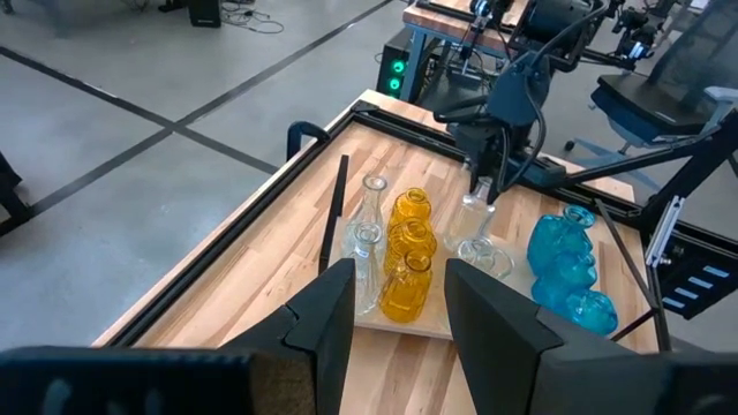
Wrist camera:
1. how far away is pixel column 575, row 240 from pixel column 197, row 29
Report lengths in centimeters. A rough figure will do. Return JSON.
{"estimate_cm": 356}
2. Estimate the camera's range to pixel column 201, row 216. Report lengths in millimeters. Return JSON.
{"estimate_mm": 1768}
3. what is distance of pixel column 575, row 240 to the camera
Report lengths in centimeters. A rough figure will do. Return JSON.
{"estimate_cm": 57}
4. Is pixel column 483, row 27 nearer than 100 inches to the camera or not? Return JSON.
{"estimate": true}
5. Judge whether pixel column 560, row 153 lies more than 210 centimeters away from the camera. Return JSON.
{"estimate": true}
